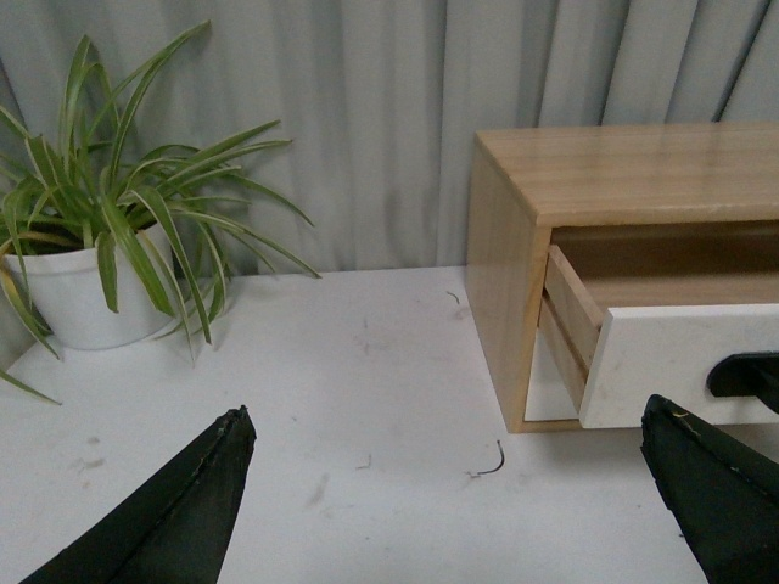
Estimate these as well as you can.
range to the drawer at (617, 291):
38.2 cm.
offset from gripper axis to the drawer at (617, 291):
Right by 17.2 cm, down by 11.7 cm.
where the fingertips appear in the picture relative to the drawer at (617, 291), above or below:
Below.
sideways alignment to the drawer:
Right by 17.2 cm.
